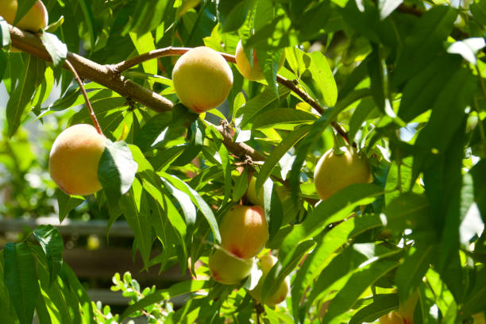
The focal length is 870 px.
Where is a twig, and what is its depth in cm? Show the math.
Pixel: (229, 58)
Edge pixels: (113, 65), (346, 132)
Span in the image = √((346 - 113)² + (132 - 65)²) = 242 px
Physical span ≈ 24.3 cm
Depth = focal length × physical span / span in the image = 870 × 24.3 / 242 = 87.4 cm
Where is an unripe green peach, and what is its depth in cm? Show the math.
Pixel: (77, 160)
Edge pixels: (73, 194), (81, 124)
Span in the image = √((81 - 73)² + (194 - 124)²) = 70 px
Physical span ≈ 6.0 cm
Depth = focal length × physical span / span in the image = 870 × 6.0 / 70 = 74.6 cm
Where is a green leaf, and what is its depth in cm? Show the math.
Pixel: (330, 213)
Edge pixels: (279, 254), (374, 185)
Span in the image = √((374 - 279)² + (254 - 185)²) = 117 px
Physical span ≈ 9.4 cm
Depth = focal length × physical span / span in the image = 870 × 9.4 / 117 = 69.9 cm
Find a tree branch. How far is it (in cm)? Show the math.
Pixel: (118, 82)
Edge pixels: (9, 29), (264, 158)
Span in the image = √((264 - 9)² + (158 - 29)²) = 286 px
Physical span ≈ 28.7 cm
Depth = focal length × physical span / span in the image = 870 × 28.7 / 286 = 87.3 cm
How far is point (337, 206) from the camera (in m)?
0.696
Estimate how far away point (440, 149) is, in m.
0.628
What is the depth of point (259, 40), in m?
0.699
